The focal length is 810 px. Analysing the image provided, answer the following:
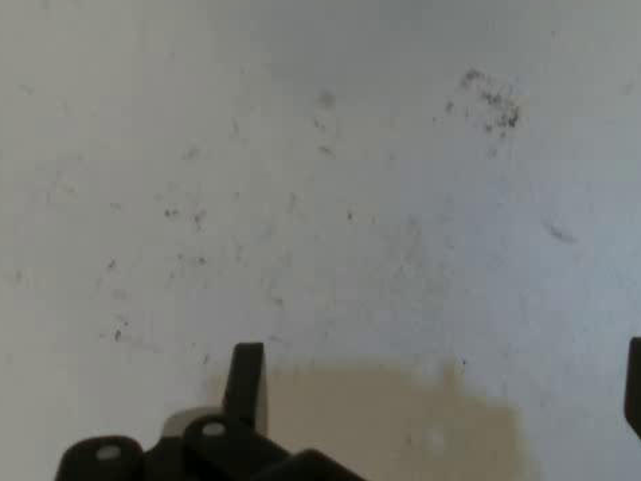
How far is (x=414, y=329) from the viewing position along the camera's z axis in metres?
0.373

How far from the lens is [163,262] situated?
0.394 m

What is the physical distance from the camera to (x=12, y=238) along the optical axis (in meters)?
0.408

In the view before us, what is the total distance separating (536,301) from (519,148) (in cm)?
6.9

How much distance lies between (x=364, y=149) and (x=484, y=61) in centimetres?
6.8

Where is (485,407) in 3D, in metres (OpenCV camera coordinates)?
(0.073, 0.074, 0.367)

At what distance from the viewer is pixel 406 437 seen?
1.218ft

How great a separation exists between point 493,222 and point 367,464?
0.124 metres

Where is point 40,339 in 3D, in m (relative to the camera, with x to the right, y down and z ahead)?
(-0.138, 0.049, 0.402)

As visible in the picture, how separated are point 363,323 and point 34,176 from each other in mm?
182

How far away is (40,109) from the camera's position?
1.347ft

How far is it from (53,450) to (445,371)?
19.3 cm

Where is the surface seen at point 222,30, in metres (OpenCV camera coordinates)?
(-0.048, -0.104, 0.397)

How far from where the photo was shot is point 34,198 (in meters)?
0.407

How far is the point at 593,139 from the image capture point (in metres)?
0.366

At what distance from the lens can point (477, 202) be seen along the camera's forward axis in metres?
0.372

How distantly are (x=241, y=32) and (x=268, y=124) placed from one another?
0.157 ft

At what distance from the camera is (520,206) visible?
369mm
